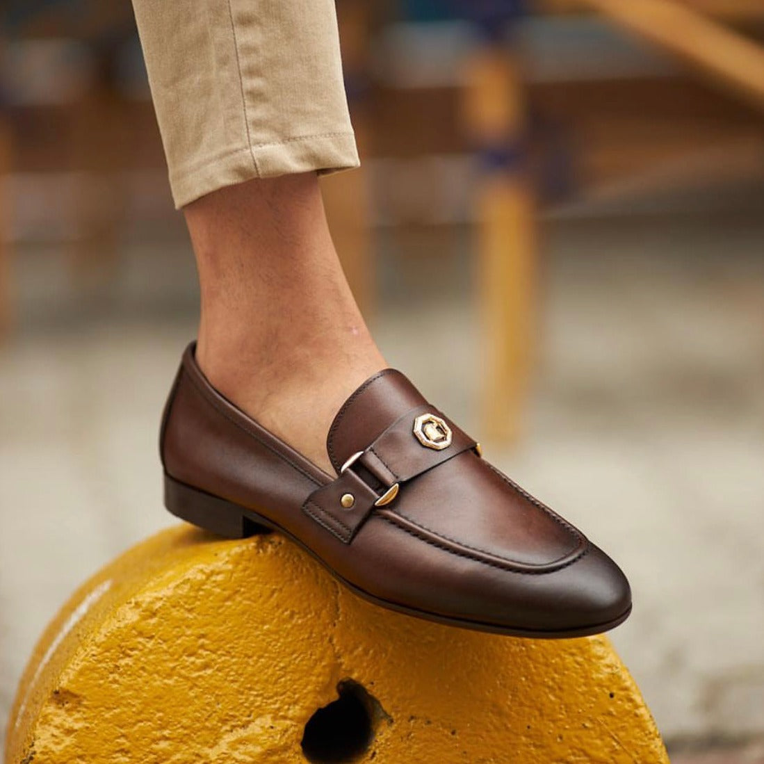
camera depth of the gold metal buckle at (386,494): 0.960 meters
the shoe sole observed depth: 1.055 meters
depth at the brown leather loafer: 0.964 meters
